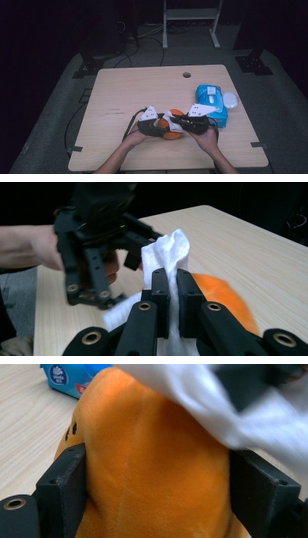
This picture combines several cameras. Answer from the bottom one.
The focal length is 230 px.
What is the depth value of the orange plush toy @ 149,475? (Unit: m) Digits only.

0.073

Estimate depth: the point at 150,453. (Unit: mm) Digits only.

73

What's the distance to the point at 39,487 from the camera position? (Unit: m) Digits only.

0.061

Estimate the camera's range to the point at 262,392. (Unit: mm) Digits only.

72

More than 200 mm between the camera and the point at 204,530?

no

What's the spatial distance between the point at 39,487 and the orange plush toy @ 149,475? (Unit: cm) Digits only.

3.3

